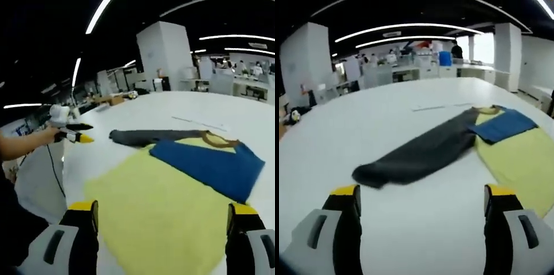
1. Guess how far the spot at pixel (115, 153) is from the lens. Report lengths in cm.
Approximately 44.0 centimeters.
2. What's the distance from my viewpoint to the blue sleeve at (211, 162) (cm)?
Approximately 25.1 centimeters.
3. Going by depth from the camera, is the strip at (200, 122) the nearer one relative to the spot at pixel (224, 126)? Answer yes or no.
No.
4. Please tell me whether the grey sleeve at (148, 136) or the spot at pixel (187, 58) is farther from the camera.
The spot at pixel (187, 58).
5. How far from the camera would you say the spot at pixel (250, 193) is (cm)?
Approximately 14.3 centimeters.
